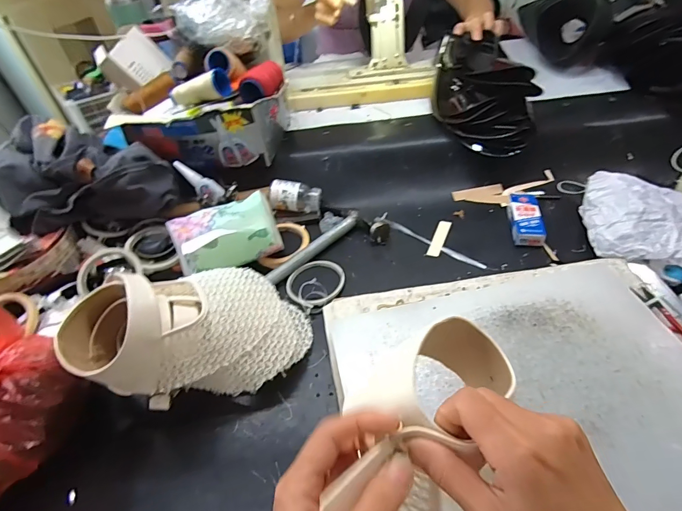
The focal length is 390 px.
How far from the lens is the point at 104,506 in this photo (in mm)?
385

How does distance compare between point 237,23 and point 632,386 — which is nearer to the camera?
point 632,386

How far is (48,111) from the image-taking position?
5.774 feet

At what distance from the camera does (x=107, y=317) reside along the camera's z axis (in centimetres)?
45.7

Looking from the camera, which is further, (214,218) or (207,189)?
(207,189)

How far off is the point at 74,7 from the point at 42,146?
5.090 feet

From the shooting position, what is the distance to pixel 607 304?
0.447 m

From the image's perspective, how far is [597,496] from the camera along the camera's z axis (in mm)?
189

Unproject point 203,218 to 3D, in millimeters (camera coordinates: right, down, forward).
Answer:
(-200, -54, 561)

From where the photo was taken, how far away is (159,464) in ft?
1.336

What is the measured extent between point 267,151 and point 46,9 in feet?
5.318

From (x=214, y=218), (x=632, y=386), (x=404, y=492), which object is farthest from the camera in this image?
(x=214, y=218)

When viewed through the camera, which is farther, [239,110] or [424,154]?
[424,154]

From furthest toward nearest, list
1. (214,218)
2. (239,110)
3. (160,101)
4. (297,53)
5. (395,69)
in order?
1. (297,53)
2. (395,69)
3. (160,101)
4. (239,110)
5. (214,218)

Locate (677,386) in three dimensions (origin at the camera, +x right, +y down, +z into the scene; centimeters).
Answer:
(32.5, 12.6, 37.1)

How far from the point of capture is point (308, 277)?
22.69 inches

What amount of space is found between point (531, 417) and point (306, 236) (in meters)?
0.477

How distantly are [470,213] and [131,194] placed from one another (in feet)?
1.790

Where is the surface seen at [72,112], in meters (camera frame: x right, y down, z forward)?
(-1.049, -0.557, 1.508)

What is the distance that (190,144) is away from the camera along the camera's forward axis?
64.5 centimetres

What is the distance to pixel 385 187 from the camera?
0.695 meters

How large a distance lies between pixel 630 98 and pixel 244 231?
0.754 m

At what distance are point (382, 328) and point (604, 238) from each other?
34.9cm
